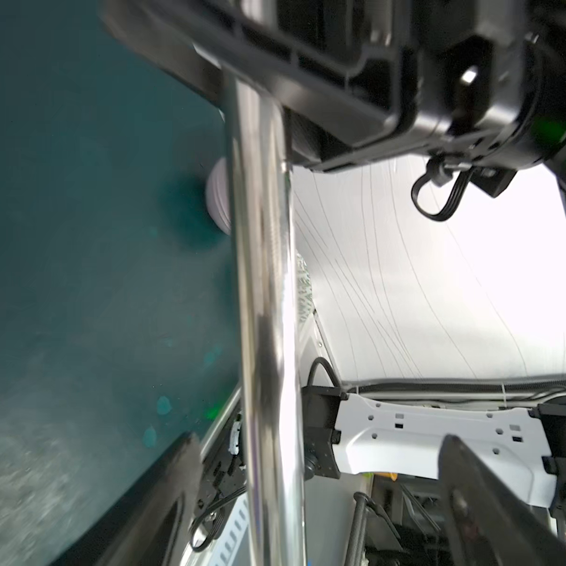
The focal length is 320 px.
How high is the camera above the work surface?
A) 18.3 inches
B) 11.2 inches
B)
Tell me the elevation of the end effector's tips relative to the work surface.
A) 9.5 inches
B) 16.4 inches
A)
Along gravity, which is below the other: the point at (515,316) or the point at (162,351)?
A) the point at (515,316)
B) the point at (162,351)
B)
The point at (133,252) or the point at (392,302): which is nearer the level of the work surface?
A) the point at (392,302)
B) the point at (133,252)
B)
